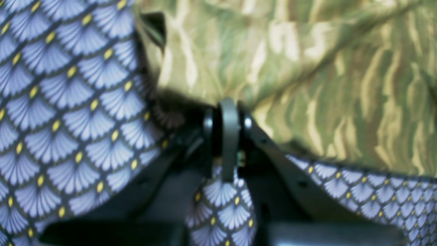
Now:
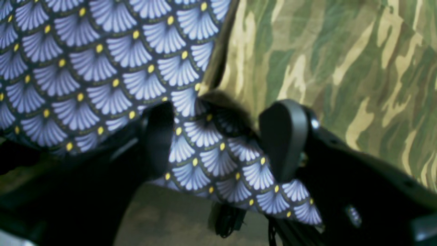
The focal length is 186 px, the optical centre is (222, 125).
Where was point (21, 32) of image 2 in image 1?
out of view
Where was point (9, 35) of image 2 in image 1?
out of view
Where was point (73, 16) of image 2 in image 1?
out of view
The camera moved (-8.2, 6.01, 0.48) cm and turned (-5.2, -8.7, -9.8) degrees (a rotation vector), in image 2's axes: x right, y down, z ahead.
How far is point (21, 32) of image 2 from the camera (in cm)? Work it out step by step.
Same point in image 1: out of view, so can't triangulate
Estimated depth ≈ 13.3 cm
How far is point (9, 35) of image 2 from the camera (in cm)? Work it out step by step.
Same point in image 1: out of view, so can't triangulate
Estimated depth ≈ 13.2 cm
